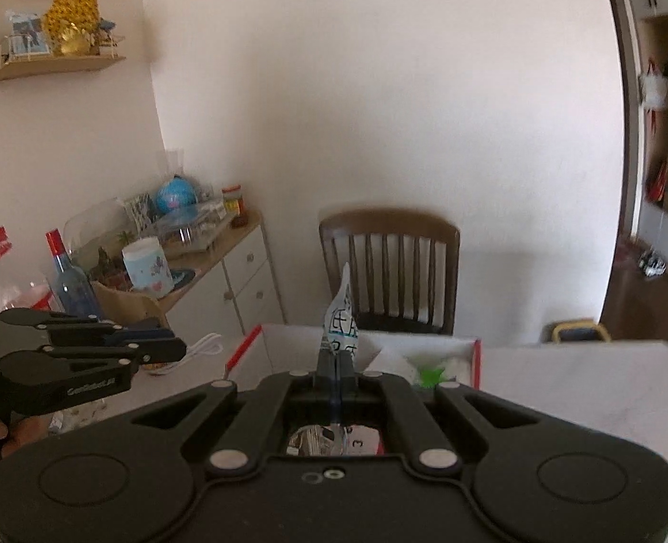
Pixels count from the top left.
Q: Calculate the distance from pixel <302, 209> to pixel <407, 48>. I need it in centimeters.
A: 62.2cm
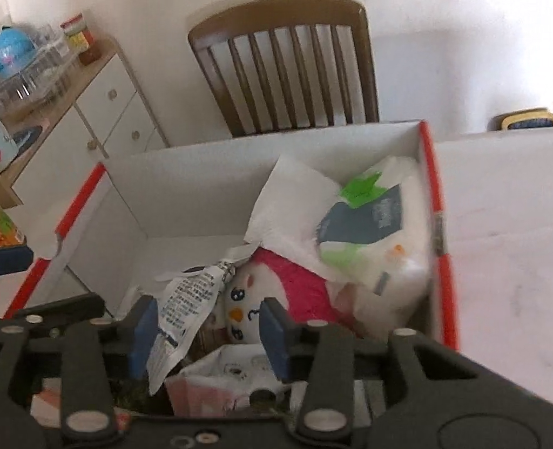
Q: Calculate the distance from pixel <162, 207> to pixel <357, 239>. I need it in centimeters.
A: 20.3cm
